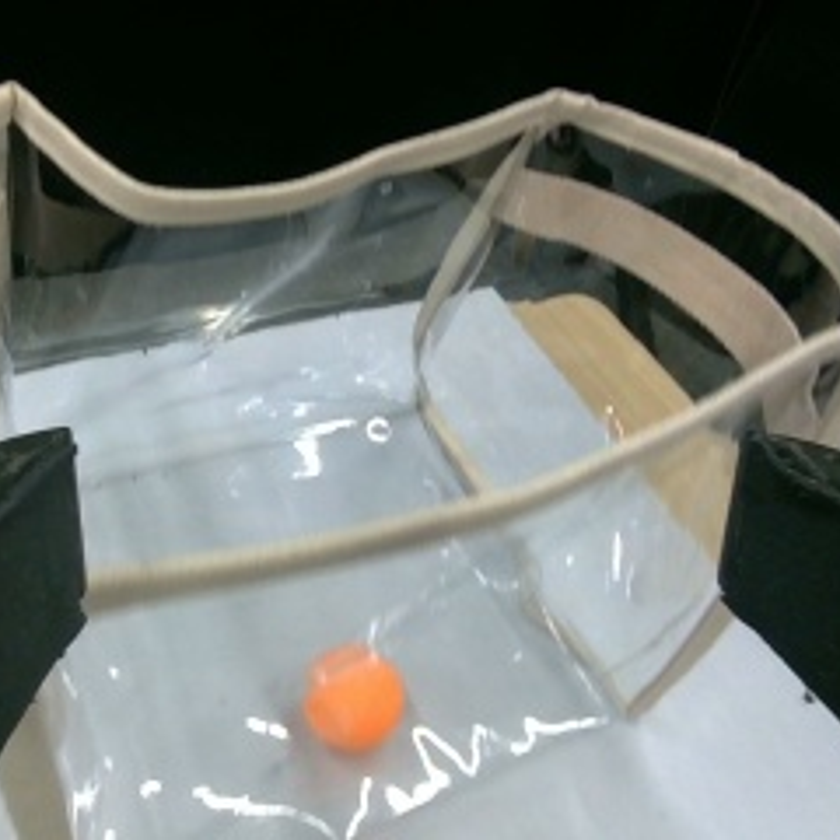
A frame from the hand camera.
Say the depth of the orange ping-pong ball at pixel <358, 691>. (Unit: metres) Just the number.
0.31
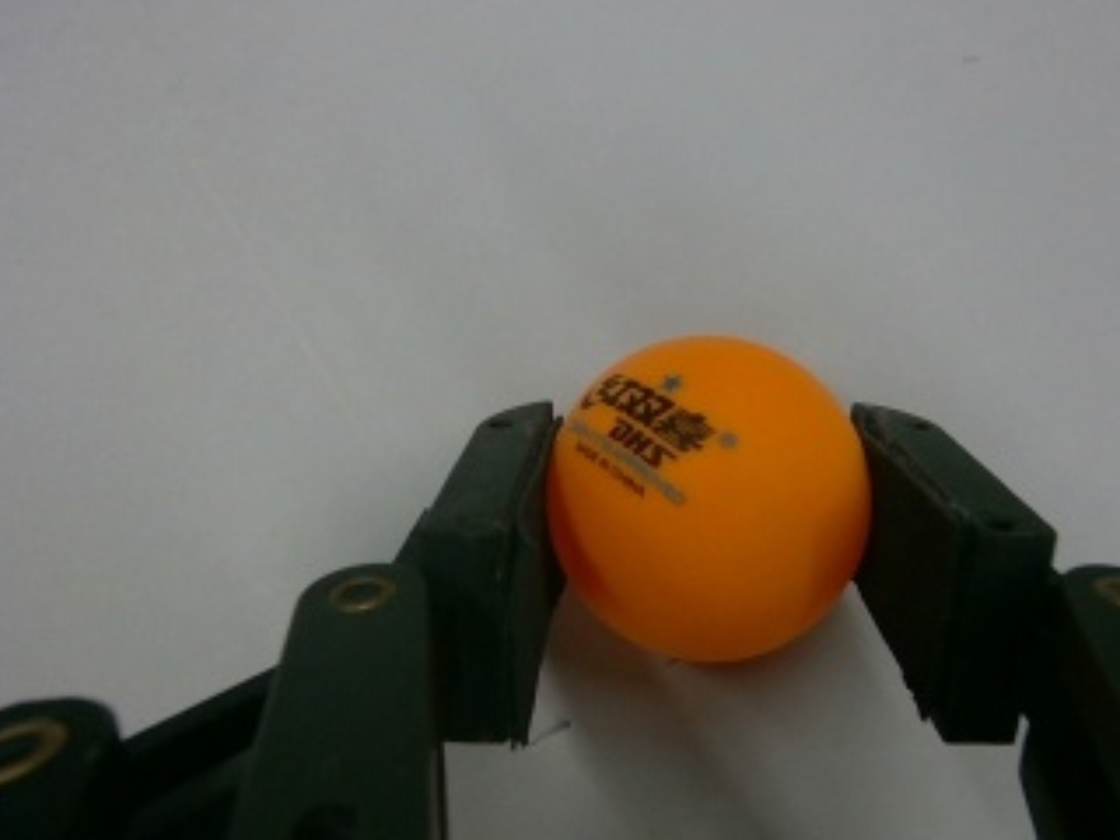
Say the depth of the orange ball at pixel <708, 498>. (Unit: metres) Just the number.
0.06
